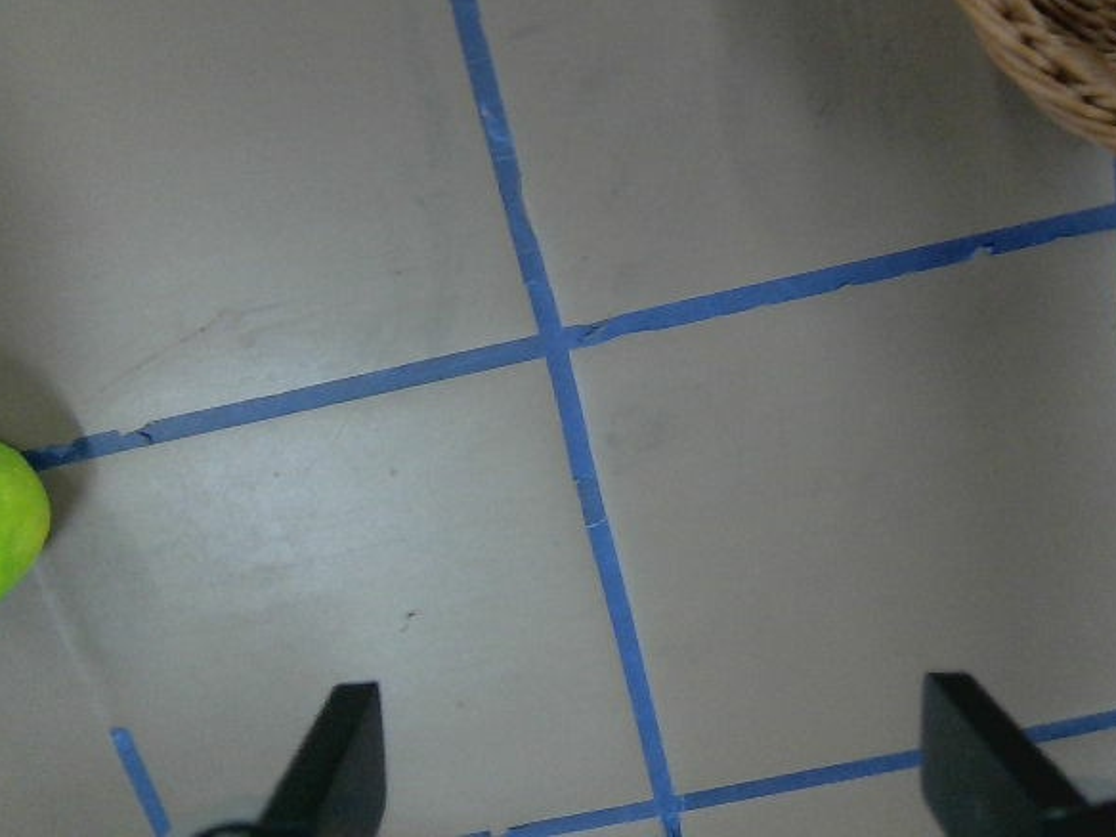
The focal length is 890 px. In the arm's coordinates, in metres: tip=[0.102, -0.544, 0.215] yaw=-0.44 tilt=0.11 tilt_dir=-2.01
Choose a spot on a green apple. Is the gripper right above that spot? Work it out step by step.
Green apple: pixel (6, 493)
Spot straight below the gripper: (612, 409)
Error right in the picture ≈ -0.242 m
Error up in the picture ≈ -0.021 m
Picture right, in the arm's axes = (cos(yaw), sin(yaw)) = (cos(-0.44), sin(-0.44)) = (0.905, -0.426)
Picture up, in the arm's axes = (-sin(yaw), cos(yaw)) = (0.426, 0.905)
Move = error right · picture right + error up · picture up = -0.242 · (0.905, -0.426) + (-0.021) · (0.426, 0.905) = (-0.228, 0.084) m
Target = tip + move = (0.102, -0.544) + (-0.228, 0.084) = (-0.126, -0.460) m
Length of the move = √((-0.228)² + 0.084²) = 0.243 m
Lined up (within 0.02 m)? 0.243 ≥ 0.02, so no
